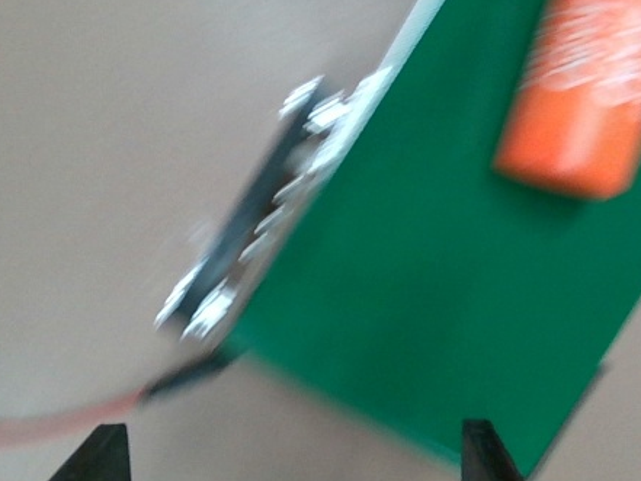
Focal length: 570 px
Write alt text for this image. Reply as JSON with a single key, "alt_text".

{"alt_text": "Blurred view of a green panel with a shiny metal fitting on its edge, an orange object on top, and a reddish cable on a beige-grey surface."}

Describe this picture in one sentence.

A blurry close-up shows an orange object with pale markings resting on a flat green surface, with a metal and dark fitting along one edge, a reddish cable at the lower left, and a plain beige-grey background.

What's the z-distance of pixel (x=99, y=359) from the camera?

30.4 cm.

